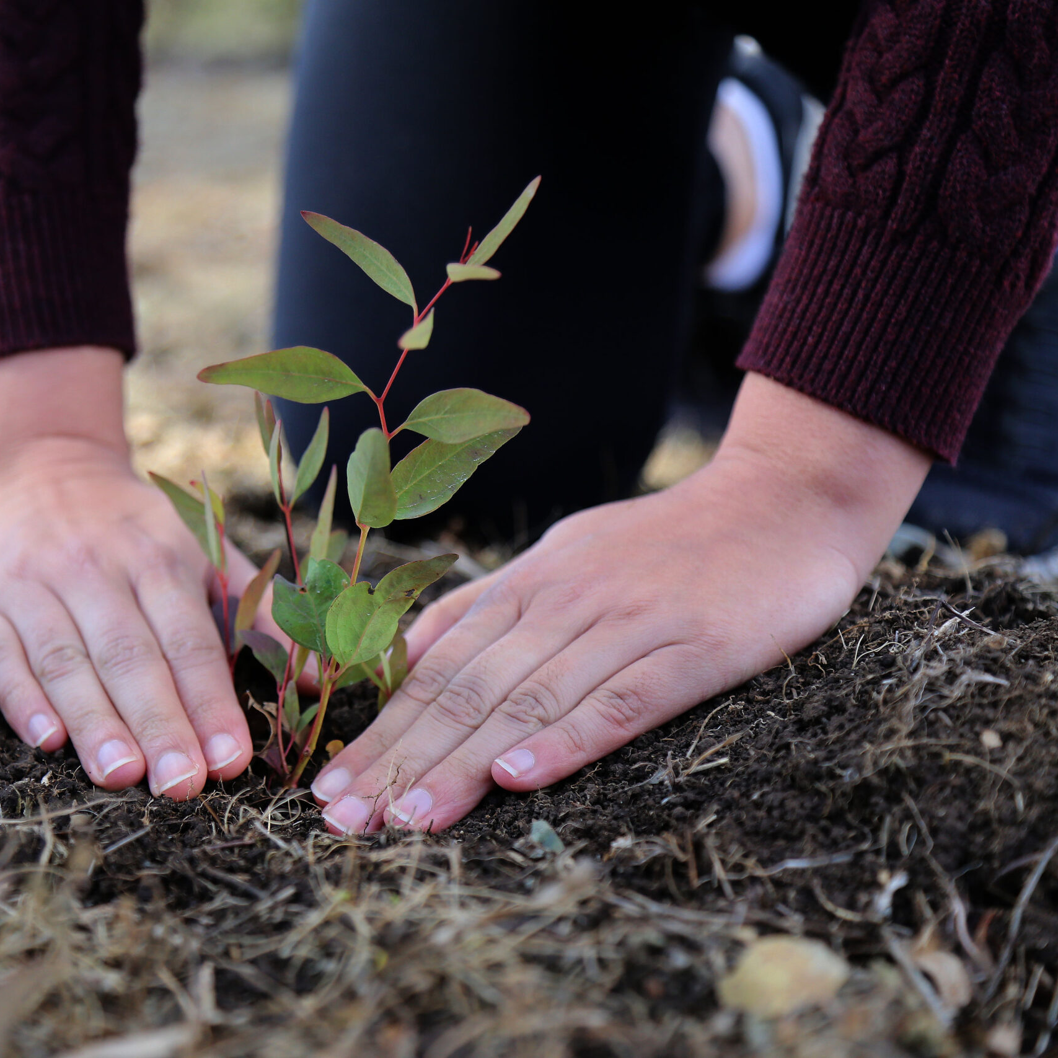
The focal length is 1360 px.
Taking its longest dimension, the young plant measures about 182 mm.
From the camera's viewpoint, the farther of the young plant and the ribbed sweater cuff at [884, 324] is the ribbed sweater cuff.
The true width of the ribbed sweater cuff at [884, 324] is 79 mm.
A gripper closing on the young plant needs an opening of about 89 mm.
